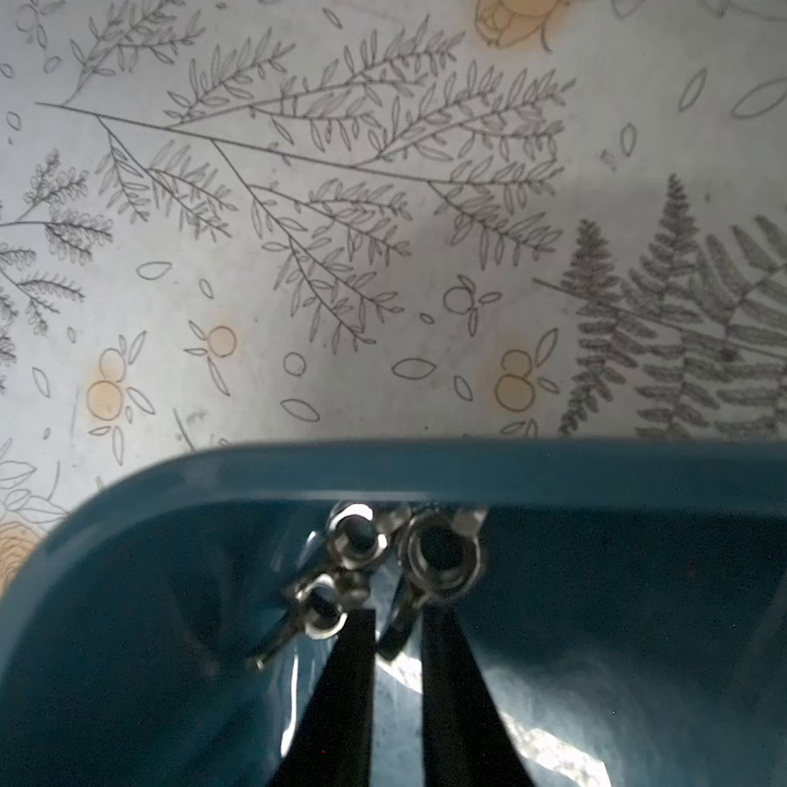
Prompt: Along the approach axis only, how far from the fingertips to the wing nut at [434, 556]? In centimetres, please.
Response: 1.6

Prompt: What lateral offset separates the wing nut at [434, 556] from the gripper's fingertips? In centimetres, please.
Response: right by 0.8

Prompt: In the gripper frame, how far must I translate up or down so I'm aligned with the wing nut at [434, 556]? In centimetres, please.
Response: up by 0.3

